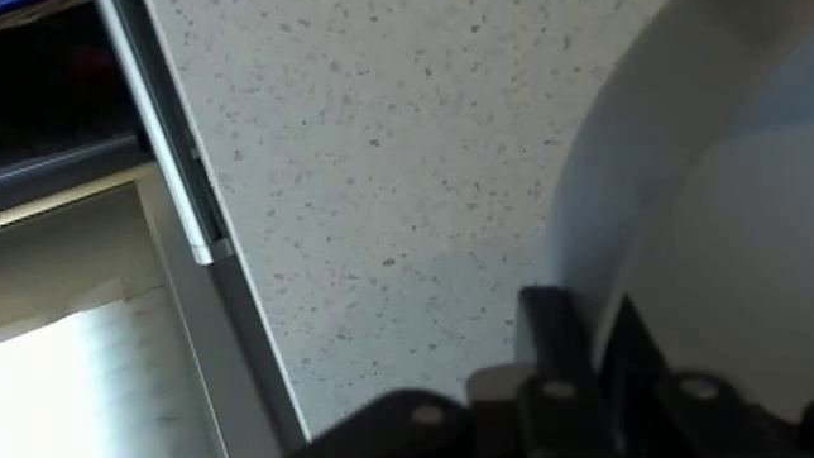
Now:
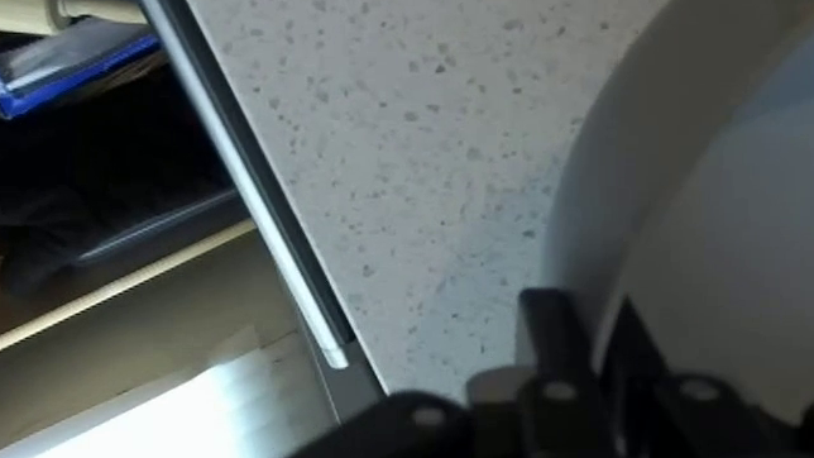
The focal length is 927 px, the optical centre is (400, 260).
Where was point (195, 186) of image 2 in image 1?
[76, 134]
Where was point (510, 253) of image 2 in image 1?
[359, 159]
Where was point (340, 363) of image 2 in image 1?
[207, 261]
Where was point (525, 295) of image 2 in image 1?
on the gripper
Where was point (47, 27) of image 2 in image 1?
out of view
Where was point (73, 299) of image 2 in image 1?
out of view
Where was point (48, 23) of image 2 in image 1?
out of view
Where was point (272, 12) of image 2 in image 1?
out of view
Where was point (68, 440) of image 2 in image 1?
out of view
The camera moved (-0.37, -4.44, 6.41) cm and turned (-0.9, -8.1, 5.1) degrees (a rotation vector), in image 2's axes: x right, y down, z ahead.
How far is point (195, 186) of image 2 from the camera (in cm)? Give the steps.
Match in image 1: (76, 134)
Lens distortion: small
Corrected for the turn = (76, 134) rotated by (0.9, 8.1, -5.1) degrees = (206, 147)
Disparity in y = 147 - 186 = -39 px
Pixels from centre = 147 - 260 = -113 px
Depth = (focal length * move down - pixels from centre * move ahead) / disparity = (927 * (-4.44) - (-113) * 6.41) / (-39) = (-4115.88 - (-724.33)) / (-39) = -3391.55 / (-39) = 87.0 cm
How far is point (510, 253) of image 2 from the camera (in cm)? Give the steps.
Match in image 1: (359, 159)
Lens distortion: small
Corrected for the turn = (359, 159) rotated by (0.9, 8.1, -5.1) degrees = (481, 142)
Disparity in y = 142 - 253 = -111 px
Pixels from centre = 142 - 260 = -118 px
Depth = (focal length * move down - pixels from centre * move ahead) / disparity = (927 * (-4.44) - (-118) * 6.41) / (-111) = (-4115.88 - (-756.38)) / (-111) = -3359.5 / (-111) = 30.3 cm
